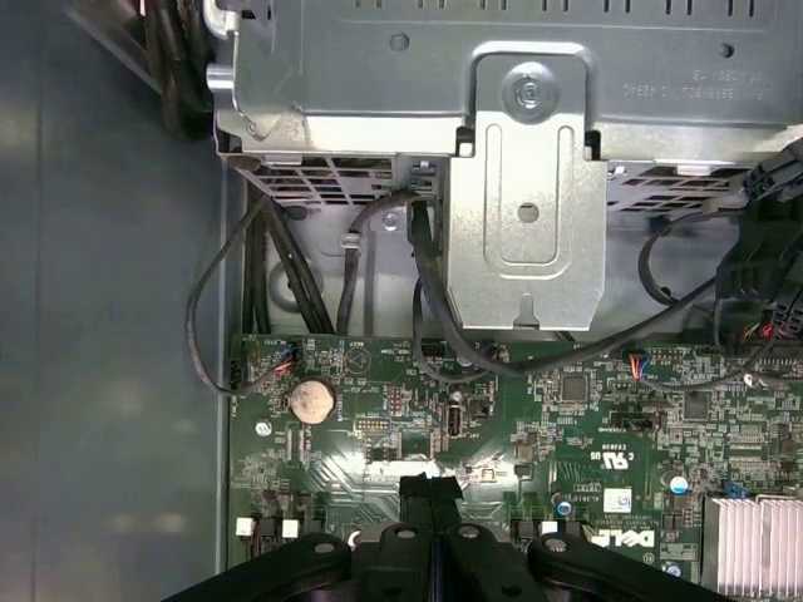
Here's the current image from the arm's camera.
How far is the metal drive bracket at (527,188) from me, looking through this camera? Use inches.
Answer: roughly 6 in
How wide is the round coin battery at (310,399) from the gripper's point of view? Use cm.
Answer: roughly 2 cm
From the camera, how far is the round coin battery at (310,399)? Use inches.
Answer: roughly 9 in
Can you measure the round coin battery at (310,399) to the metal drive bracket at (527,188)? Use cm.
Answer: roughly 14 cm
